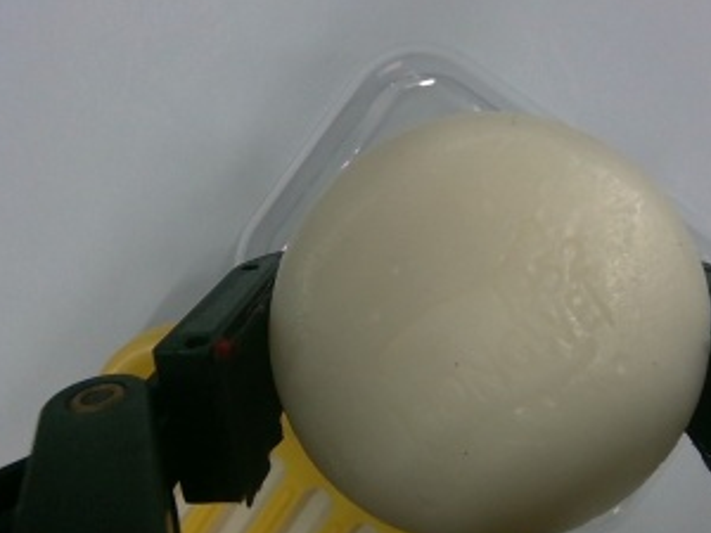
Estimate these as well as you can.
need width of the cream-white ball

63 millimetres.

